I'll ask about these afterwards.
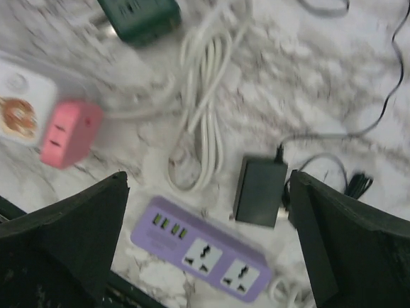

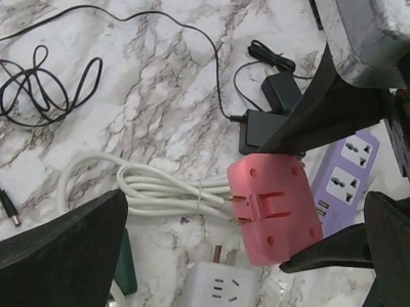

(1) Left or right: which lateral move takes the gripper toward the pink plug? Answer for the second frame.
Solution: right
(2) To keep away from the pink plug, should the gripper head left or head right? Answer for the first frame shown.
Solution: right
